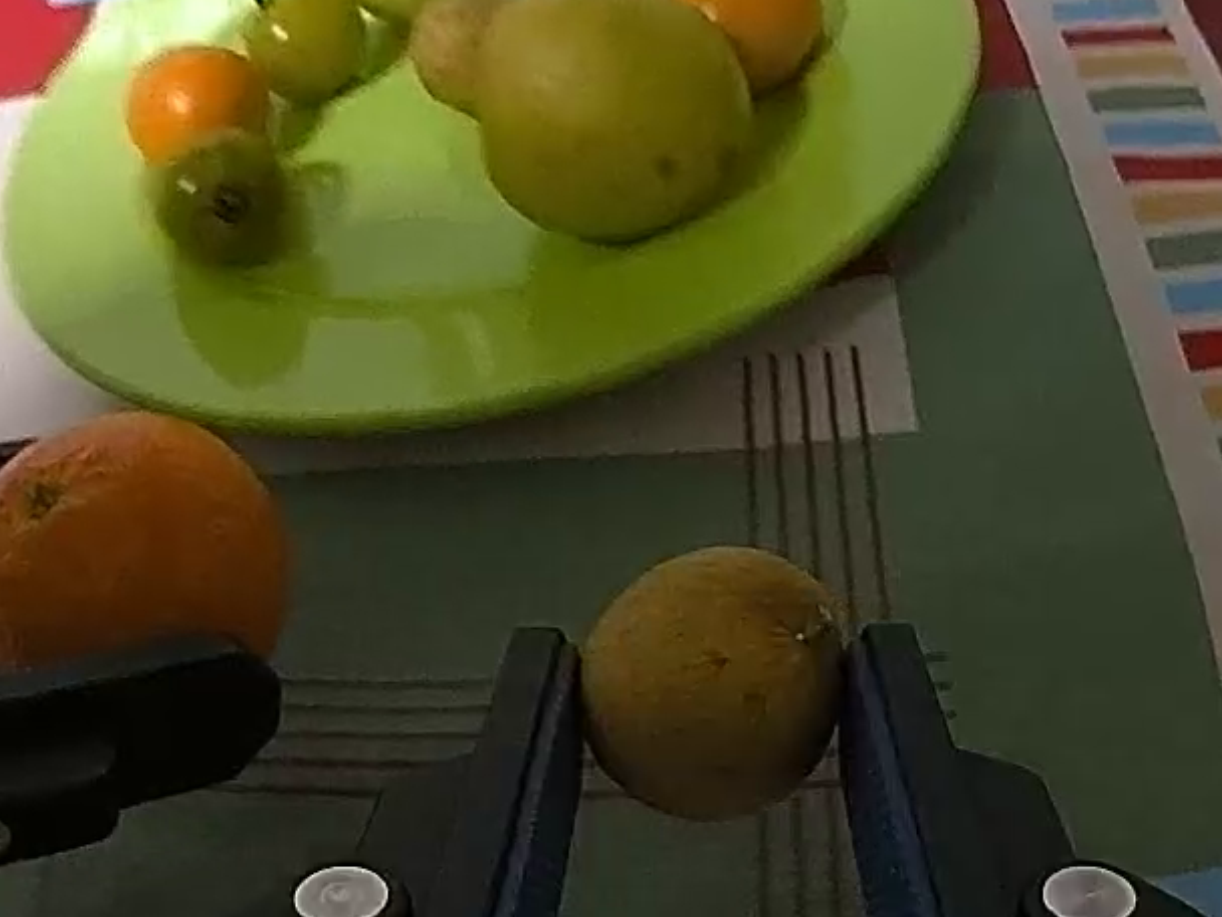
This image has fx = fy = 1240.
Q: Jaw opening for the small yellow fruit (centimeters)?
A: 2.5 centimetres
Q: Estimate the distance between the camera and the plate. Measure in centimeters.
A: 20.2 centimetres
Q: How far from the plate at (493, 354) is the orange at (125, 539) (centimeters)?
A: 8.7 centimetres
